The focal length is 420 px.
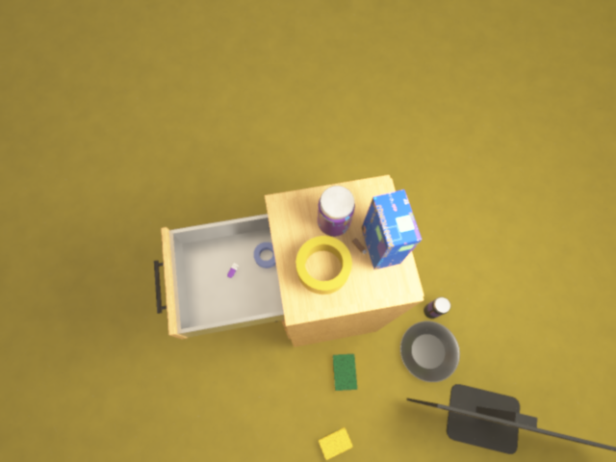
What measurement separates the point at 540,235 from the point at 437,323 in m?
0.527

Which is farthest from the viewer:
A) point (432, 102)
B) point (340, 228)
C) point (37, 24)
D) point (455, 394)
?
point (37, 24)

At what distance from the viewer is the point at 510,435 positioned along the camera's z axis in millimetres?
1325

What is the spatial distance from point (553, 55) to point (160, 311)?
1.889 meters

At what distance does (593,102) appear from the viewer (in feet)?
5.725

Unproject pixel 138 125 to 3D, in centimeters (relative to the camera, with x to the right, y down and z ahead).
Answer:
(-67.8, -42.1, 169.7)

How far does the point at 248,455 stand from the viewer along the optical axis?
1312 mm

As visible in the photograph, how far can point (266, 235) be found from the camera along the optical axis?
3.378 ft

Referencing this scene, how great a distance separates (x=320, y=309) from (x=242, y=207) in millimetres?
813

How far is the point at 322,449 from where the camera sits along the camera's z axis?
129.1 cm

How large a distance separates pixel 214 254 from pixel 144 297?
1.957 feet

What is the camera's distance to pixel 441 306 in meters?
1.332

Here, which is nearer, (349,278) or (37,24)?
(349,278)

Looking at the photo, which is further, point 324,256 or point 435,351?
point 435,351

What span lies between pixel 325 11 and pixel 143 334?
5.067ft

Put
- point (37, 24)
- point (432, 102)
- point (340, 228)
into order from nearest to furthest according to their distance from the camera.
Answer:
1. point (340, 228)
2. point (432, 102)
3. point (37, 24)

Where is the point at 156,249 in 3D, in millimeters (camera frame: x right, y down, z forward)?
(-545, 67, 1528)

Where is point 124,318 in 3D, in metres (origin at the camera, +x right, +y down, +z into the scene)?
(-0.624, 0.297, 1.447)

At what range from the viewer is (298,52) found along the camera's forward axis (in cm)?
182.0

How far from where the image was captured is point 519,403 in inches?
53.37

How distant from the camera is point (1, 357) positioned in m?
1.403

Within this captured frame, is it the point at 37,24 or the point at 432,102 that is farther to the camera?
the point at 37,24

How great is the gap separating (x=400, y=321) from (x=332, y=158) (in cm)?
66.5
